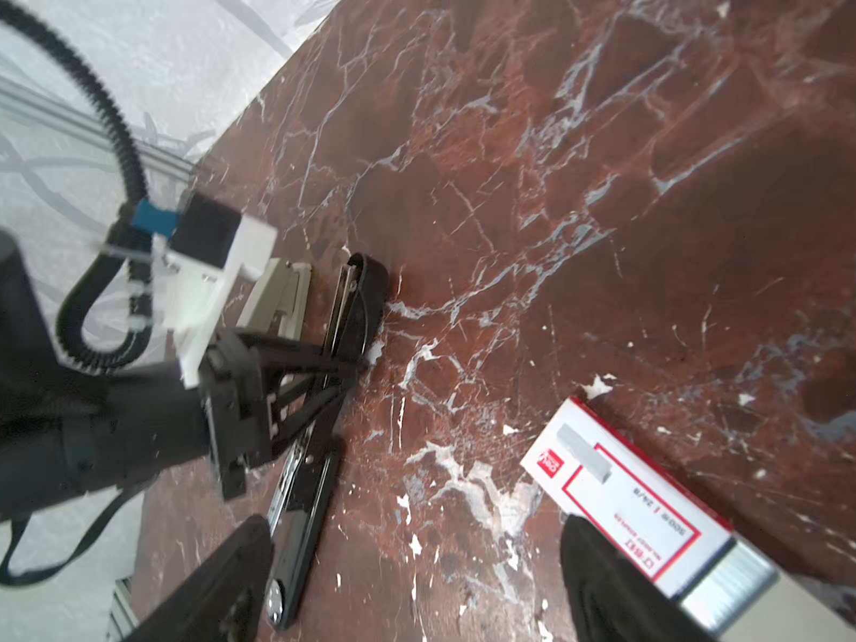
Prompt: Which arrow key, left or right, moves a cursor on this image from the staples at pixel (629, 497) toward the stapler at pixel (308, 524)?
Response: left

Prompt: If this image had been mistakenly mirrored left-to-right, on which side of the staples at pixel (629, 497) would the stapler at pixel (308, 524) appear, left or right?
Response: right

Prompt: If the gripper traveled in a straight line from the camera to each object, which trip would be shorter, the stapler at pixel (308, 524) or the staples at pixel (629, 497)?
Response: the staples

